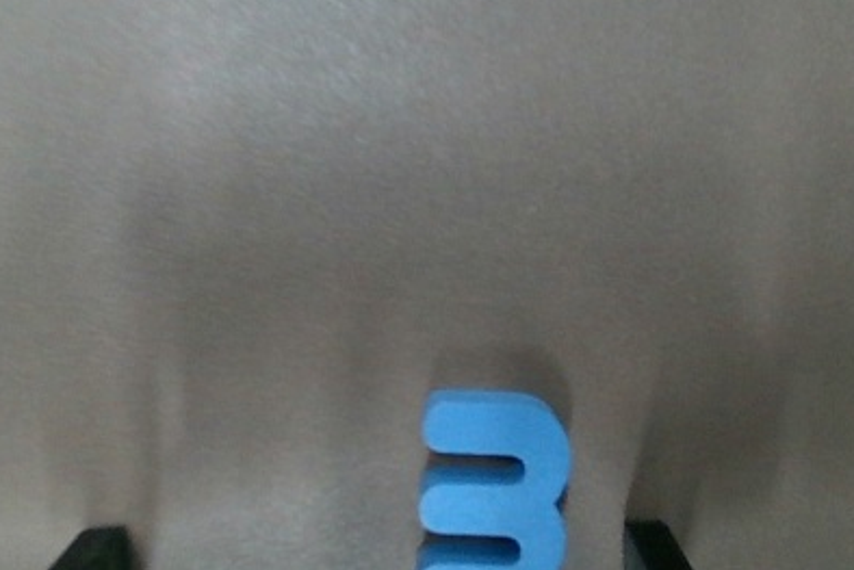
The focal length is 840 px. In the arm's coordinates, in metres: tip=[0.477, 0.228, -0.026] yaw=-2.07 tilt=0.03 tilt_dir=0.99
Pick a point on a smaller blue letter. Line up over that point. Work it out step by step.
Smaller blue letter: at (499, 514)
Going straight down, the gripper lands at: (378, 536)
Gap right in the picture ~ 0.022 m
Gap up in the picture ~ 0.016 m
Picture right, in the arm's axes = (cos(yaw), sin(yaw)) = (cos(-2.07), sin(-2.07)) = (-0.479, -0.878)
Picture up, in the arm's axes = (-sin(yaw), cos(yaw)) = (0.878, -0.479)
Move = gap right * picture right + gap up * picture up = 0.022 * (-0.479, -0.878) + 0.016 * (0.878, -0.479) = (0.004, -0.027) m
Goal = tip + move = (0.477, 0.228) + (0.004, -0.027) = (0.481, 0.201) m
Length of the move = sqrt(0.004**2 + (-0.027)**2) = 0.027 m
Already lined up (within 0.02 m)? 0.027 >= 0.02, so no
